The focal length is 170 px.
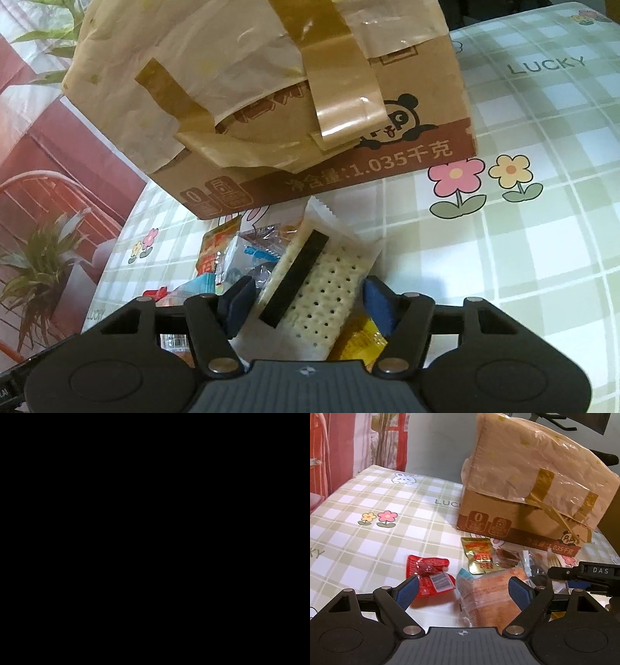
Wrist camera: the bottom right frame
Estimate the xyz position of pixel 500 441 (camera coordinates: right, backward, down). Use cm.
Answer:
(5.1, -21.7, -13.9)

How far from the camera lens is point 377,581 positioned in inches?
8.37

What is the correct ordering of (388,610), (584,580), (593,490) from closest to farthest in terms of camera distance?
(388,610), (584,580), (593,490)

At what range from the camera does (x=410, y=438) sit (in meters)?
0.96

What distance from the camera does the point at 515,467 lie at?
24.1 cm

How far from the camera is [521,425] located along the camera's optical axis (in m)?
0.20

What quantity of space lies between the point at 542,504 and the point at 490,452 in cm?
11.4

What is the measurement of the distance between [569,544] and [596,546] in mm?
205

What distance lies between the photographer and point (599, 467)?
0.21 meters

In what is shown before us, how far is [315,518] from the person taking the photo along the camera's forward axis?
10.16 inches

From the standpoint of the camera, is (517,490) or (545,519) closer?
(517,490)

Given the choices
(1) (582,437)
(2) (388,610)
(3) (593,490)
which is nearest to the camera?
(2) (388,610)

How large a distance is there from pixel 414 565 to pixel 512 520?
0.600 feet

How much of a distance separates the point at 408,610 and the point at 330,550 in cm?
16.4

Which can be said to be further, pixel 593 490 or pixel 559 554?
pixel 559 554

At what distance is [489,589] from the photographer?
0.621ft

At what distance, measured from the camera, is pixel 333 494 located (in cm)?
32.8

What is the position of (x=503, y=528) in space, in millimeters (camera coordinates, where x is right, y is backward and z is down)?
(71, -320, -19)

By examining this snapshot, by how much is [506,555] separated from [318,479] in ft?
1.52

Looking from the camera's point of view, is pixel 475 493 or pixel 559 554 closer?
pixel 475 493

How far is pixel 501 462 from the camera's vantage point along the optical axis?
0.24m

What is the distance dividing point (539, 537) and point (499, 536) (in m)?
0.08

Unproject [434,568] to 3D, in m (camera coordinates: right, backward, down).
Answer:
(-0.043, -0.244, 0.043)
